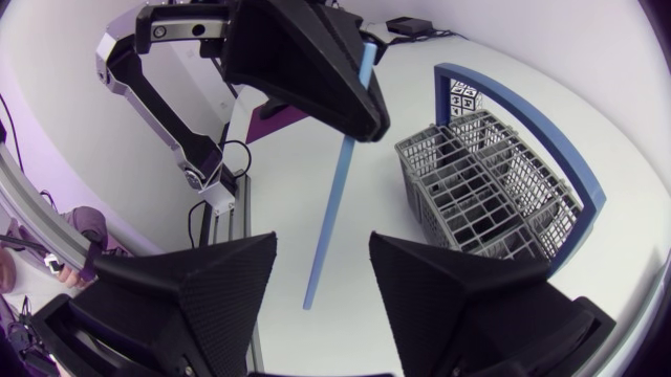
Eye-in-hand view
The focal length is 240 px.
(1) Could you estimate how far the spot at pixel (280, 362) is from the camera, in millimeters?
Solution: 251 mm
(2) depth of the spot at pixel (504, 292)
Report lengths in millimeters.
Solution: 38 mm
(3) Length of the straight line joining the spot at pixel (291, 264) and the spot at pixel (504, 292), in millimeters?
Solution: 355 mm
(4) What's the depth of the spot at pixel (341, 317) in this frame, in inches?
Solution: 10.8 in
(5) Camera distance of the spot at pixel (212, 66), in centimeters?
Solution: 242.5 cm
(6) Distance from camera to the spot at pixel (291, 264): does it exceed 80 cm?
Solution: no
